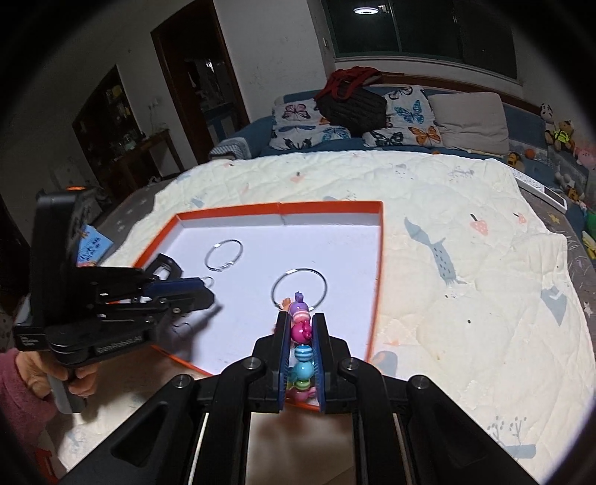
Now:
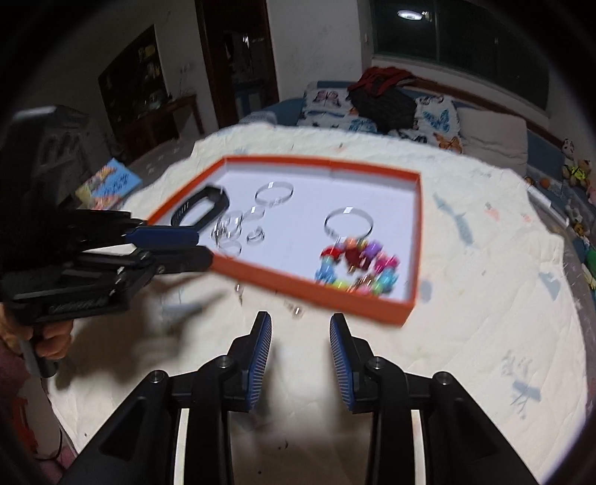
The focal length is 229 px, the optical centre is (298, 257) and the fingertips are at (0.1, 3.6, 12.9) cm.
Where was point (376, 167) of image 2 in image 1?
[330, 203]
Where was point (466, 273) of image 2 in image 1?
[448, 325]
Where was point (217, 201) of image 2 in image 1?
[170, 271]
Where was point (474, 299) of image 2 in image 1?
[456, 360]
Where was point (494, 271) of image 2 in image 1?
[485, 310]
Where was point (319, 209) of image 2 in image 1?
[269, 269]
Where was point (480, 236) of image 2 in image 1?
[466, 264]
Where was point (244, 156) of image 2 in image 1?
[194, 211]
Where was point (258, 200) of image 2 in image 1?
[208, 266]
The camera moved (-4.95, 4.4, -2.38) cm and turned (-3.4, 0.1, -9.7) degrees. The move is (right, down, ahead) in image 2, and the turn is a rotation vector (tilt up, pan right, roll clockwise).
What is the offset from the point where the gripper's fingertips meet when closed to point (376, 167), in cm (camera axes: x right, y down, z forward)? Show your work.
In image 1: (330, 203)
Lens distortion: too large to triangulate
Estimated depth ≈ 24.0 cm
Right of the camera ≈ 9.0 cm
Down from the camera ≈ -10.3 cm
From the fingertips = (right, down, depth) - fingertips = (9.0, -10.3, 24.0) - (0.1, 3.6, 12.9) = (8.9, -13.9, 11.1) cm
Between the fingers? no
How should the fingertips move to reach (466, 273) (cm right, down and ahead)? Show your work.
In image 1: (448, 325)
Lens distortion: too large to triangulate
Estimated depth ≈ 16.0 cm
Right of the camera ≈ 14.7 cm
Down from the camera ≈ 1.4 cm
From the fingertips = (right, down, depth) - fingertips = (14.7, 1.4, 16.0) - (0.1, 3.6, 12.9) = (14.6, -2.2, 3.1) cm
Between the fingers? no
